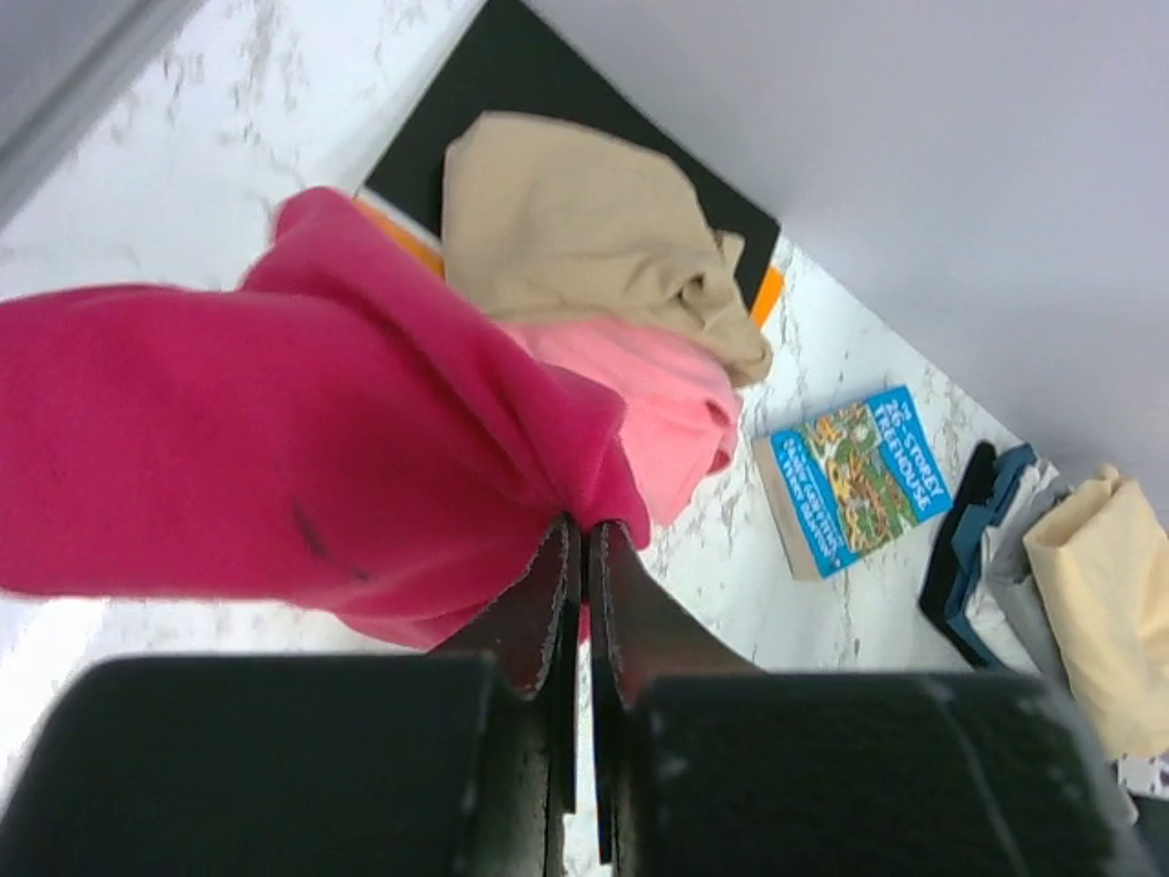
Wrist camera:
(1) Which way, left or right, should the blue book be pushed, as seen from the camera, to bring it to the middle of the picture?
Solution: left
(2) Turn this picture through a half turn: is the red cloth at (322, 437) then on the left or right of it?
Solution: right
